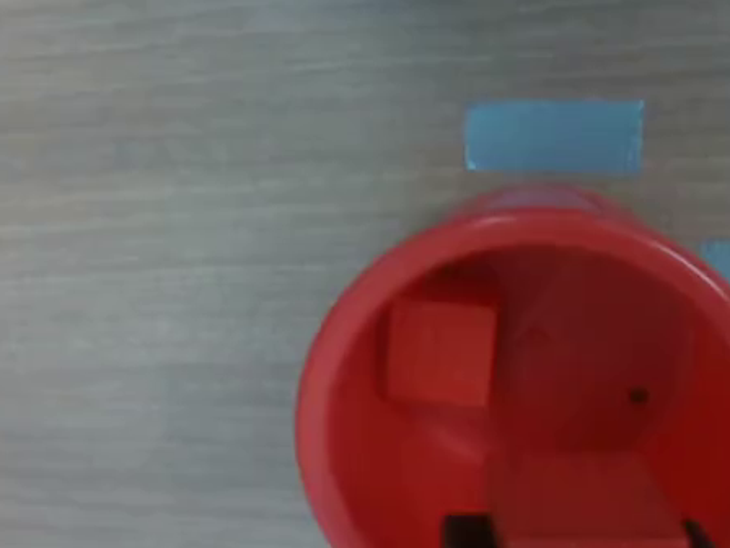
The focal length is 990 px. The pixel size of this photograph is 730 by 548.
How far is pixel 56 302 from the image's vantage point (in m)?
0.288

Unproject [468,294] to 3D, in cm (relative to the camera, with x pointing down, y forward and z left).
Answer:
(0.5, 23.9, -2.5)

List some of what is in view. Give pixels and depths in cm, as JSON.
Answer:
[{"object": "red cube", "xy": [585, 540], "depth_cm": 13.6}, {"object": "red cup", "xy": [341, 488], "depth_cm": 20.8}]

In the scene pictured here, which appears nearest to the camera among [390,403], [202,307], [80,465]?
[390,403]

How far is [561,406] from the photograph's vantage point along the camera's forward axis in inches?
10.37

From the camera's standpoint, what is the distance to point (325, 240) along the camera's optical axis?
0.880 feet

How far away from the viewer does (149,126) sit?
26.8cm

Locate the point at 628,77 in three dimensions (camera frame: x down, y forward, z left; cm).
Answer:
(-4.8, 24.3, -6.5)

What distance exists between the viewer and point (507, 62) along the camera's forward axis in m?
0.247

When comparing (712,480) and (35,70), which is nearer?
(712,480)

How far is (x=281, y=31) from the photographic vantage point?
25.5cm

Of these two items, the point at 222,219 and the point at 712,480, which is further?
the point at 222,219

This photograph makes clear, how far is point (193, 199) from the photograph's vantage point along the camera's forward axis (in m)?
0.272

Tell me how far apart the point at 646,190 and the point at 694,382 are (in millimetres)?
49

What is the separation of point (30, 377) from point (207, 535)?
70 mm

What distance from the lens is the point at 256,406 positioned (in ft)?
0.936

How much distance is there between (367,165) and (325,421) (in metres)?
0.084

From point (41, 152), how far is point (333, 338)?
0.125 meters
